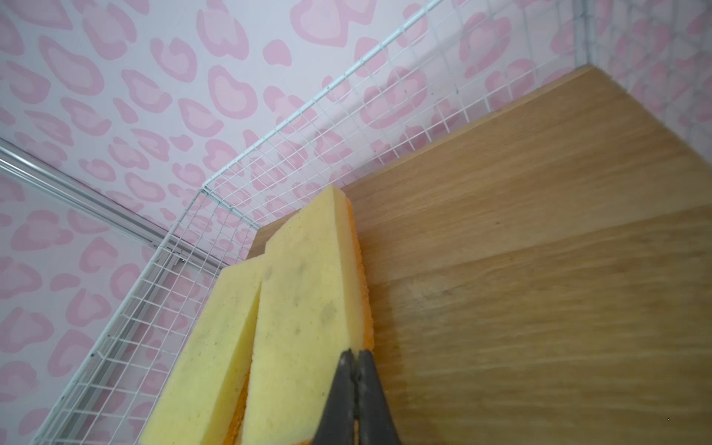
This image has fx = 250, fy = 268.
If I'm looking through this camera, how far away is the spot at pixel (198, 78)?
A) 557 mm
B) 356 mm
B
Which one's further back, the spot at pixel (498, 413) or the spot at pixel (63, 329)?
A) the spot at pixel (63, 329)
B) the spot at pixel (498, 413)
A
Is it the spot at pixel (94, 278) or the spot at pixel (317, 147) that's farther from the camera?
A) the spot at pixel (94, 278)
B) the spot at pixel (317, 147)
A
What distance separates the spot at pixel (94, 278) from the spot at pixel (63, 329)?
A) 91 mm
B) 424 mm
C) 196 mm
A
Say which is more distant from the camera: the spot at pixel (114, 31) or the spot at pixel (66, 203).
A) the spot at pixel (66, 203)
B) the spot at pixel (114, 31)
A
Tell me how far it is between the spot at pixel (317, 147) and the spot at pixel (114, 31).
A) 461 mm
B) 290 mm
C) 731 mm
B
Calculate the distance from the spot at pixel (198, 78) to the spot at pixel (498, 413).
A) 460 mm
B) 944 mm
A
